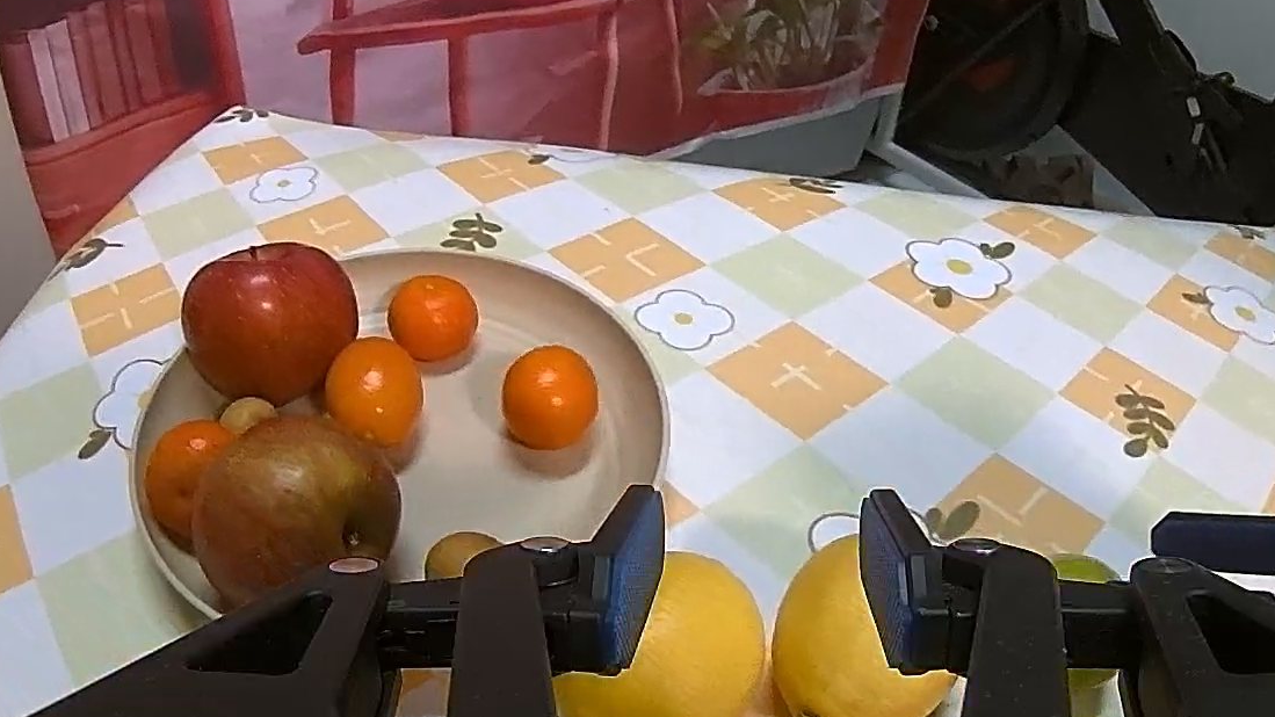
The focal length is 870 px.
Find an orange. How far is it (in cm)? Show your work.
Location: (552, 400)
Opposite edges: (549, 346), (549, 449)
Apparent size = 449 − 346 = 103 px
Actual size ≈ 3.7 cm
Distance = focal length × actual size ÷ apparent size = 870 × 3.7 ÷ 103 = 31.3 cm
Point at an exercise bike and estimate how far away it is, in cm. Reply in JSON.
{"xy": [1009, 60], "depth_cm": 135.6}
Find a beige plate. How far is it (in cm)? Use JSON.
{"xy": [469, 473], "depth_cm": 29.2}
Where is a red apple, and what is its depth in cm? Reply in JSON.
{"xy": [268, 317], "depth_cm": 26.9}
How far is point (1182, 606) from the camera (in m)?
0.084
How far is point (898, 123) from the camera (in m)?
1.539
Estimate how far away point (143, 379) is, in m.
0.300
